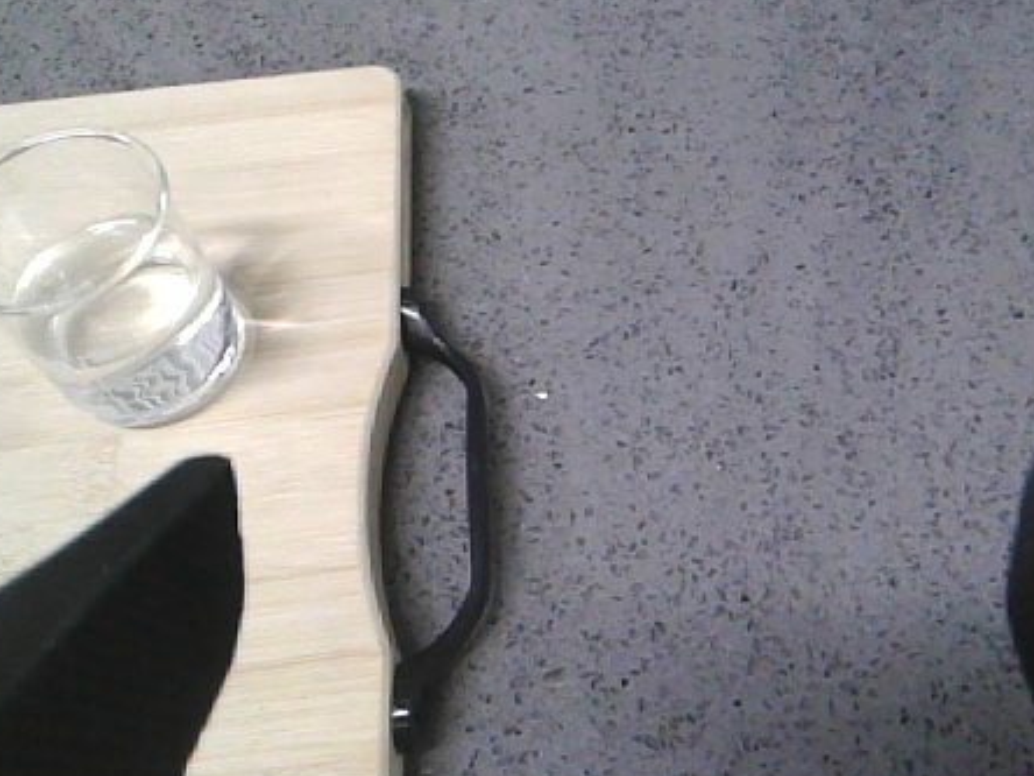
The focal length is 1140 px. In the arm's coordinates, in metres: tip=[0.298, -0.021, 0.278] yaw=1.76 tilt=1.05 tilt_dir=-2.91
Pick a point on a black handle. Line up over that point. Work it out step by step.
Black handle: at (478, 492)
Where the gripper would land: below the image
Error right in the image ≈ -0.053 m
Error up in the image ≈ 0.077 m
Image right, in the arm's axes = (cos(yaw), sin(yaw)) = (cos(1.76), sin(1.76)) = (-0.188, 0.982)
Image up, in the arm's axes = (-sin(yaw), cos(yaw)) = (-0.982, -0.188)
Move = error right × image right + error up × image up = -0.053 × (-0.188, 0.982) + 0.077 × (-0.982, -0.188) = (-0.066, -0.067) m
Target = tip + move = (0.298, -0.021) + (-0.066, -0.067) = (0.232, -0.088) m
Length of the move = √((-0.066)² + (-0.067)²) = 0.094 m
Already lined up (within 0.02 m)? 0.094 ≥ 0.02, so no
